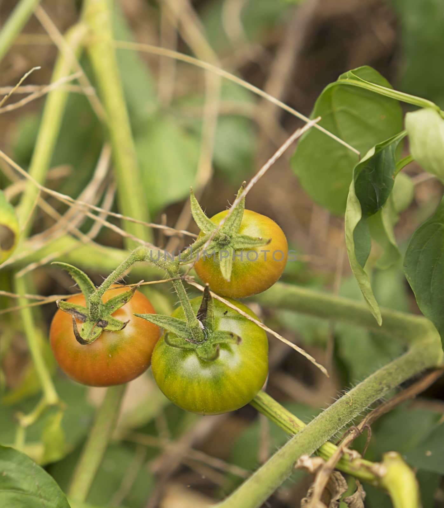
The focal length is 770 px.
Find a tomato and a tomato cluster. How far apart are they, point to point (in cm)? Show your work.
Tomato: pixel (218, 372), depth: about 30.9 cm
Tomato cluster: pixel (178, 341), depth: about 31.3 cm
Offset across the image: about 2.0 cm
Depth offset = 31.3 - 30.9 = 0.4 cm
Straight-line distance = sqrt(offset across the image^2 + depth offset^2) = sqrt(2.0^2 + 0.4^2) = 2.0 cm
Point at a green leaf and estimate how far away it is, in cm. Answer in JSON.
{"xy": [368, 205], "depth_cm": 34.6}
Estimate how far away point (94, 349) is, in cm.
32.5
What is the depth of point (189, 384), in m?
0.310
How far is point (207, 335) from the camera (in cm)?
31.6
